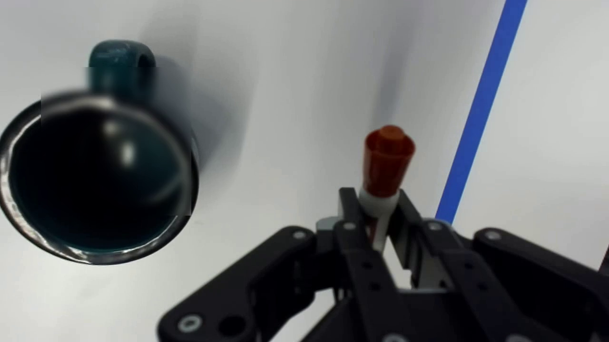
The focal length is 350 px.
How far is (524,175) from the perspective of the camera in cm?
37.0

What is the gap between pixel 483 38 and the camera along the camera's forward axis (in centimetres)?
33.5

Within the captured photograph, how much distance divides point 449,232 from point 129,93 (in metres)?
0.19

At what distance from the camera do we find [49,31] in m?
0.26

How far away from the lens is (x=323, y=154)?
1.085 ft

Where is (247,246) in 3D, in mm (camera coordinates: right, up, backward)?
(-57, -71, -332)

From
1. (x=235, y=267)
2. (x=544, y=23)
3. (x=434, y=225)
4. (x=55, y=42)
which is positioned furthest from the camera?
(x=544, y=23)

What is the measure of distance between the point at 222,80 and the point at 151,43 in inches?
2.33

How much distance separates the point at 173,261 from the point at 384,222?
0.23 meters

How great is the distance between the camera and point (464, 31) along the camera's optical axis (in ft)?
1.08

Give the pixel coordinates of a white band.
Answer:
(379,205)

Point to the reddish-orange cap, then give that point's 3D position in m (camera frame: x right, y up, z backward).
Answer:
(387, 166), at (0.030, 0.002, -0.131)

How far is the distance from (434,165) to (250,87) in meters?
0.20

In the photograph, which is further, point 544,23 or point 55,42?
point 544,23

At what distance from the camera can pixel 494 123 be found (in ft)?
1.14

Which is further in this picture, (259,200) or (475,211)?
(475,211)

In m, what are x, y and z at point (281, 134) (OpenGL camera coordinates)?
(-0.023, 0.034, -0.317)

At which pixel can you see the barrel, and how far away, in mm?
[379, 232], 156 mm

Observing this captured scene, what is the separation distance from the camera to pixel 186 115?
11.53 inches

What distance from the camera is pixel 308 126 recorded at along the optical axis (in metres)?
0.32
